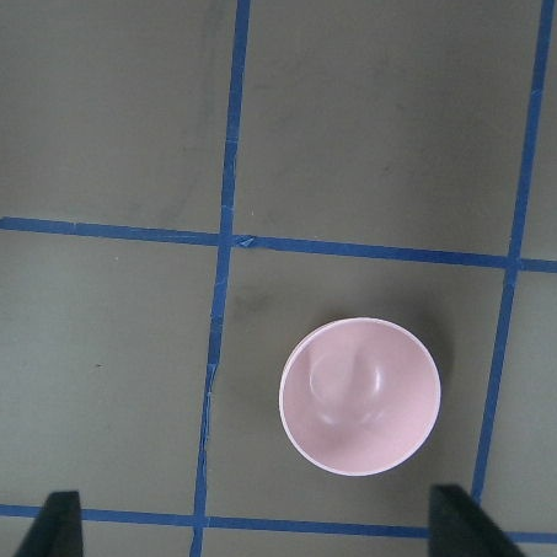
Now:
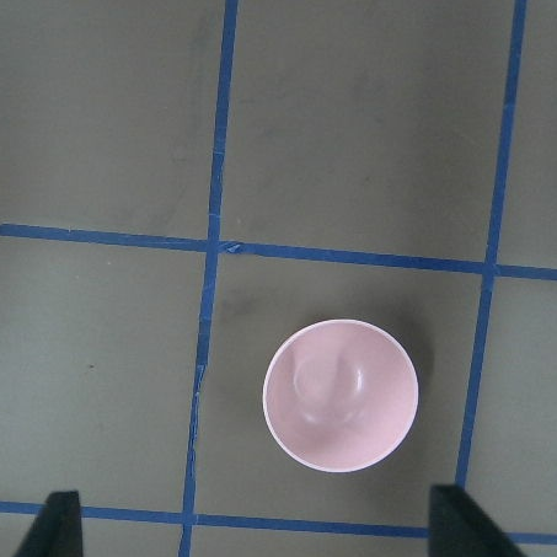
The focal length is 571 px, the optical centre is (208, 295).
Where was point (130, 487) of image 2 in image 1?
[140, 489]
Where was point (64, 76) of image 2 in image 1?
[68, 60]
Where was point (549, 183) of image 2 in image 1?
out of view
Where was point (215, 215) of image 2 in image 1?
[228, 208]
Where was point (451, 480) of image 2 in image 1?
[464, 480]
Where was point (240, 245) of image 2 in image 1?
[254, 239]
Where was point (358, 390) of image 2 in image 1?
[376, 390]
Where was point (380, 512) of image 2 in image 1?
[397, 513]
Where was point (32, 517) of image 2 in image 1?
[34, 518]
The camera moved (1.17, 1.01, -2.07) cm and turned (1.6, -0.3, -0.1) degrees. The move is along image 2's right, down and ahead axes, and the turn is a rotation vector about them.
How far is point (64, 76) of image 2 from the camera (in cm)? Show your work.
Match in image 1: (68, 60)
Lens distortion: small
Without the rotation = (68, 60) rotated by (-1.6, 0.3, 0.1) degrees = (73, 78)
Shift in x = 73 - 64 = 9 px, too small to triangulate
Depth: about 45.5 cm
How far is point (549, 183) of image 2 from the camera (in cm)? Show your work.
Match in image 1: out of view, so can't triangulate
Depth: about 47.6 cm
